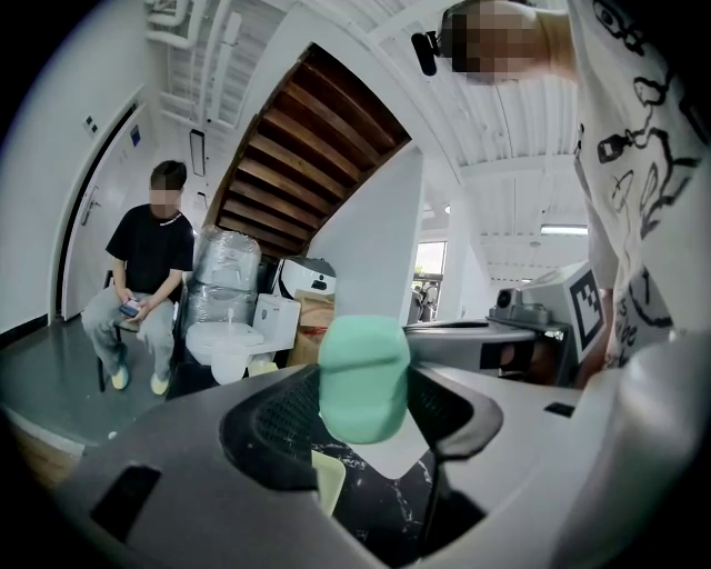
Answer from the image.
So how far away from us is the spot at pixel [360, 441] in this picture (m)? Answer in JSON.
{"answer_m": 0.080}
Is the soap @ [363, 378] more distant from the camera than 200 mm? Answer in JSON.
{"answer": false}
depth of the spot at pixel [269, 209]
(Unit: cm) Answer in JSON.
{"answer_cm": 183.3}
